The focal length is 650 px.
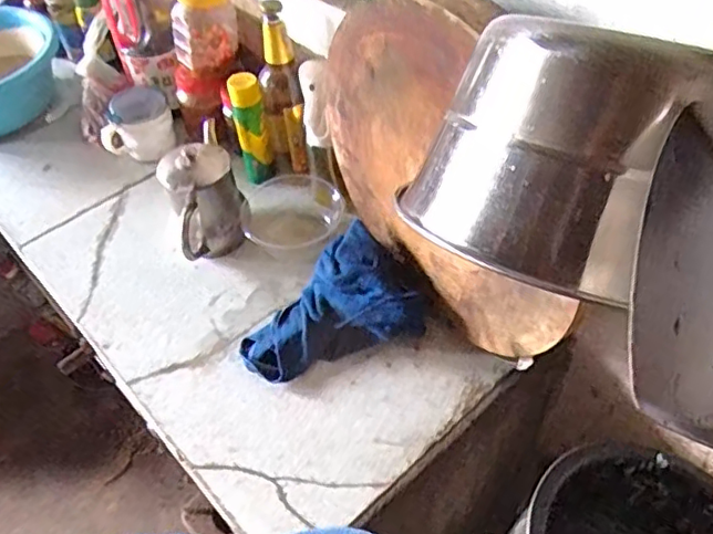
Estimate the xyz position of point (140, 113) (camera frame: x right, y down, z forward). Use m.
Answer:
(-0.337, -0.240, 1.011)

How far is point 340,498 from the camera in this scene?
65.7cm

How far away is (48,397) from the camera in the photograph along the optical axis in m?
1.64

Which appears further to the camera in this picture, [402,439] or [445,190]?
[402,439]

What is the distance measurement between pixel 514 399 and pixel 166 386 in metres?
0.41

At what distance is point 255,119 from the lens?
2.991ft

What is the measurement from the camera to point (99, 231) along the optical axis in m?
0.93

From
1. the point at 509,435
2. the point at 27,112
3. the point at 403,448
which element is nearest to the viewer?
the point at 403,448

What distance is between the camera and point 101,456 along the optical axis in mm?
1582

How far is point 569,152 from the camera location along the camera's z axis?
0.796ft

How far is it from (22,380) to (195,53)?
3.739ft

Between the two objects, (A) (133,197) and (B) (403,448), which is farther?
(A) (133,197)

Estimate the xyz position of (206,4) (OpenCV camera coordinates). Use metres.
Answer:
(-0.214, -0.374, 0.924)

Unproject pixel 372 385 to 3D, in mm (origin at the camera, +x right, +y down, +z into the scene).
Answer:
(18, 135, 742)

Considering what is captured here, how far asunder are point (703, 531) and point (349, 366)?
15.11 inches

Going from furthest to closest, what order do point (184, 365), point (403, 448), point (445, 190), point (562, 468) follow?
point (184, 365) > point (403, 448) > point (562, 468) > point (445, 190)

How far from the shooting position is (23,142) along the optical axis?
42.18 inches

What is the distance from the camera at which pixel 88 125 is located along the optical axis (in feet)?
3.43

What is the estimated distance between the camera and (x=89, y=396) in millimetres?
1621

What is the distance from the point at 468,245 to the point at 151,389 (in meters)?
0.59

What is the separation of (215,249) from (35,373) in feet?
3.45

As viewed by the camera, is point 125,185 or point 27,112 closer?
point 125,185

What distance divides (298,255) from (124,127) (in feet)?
1.19
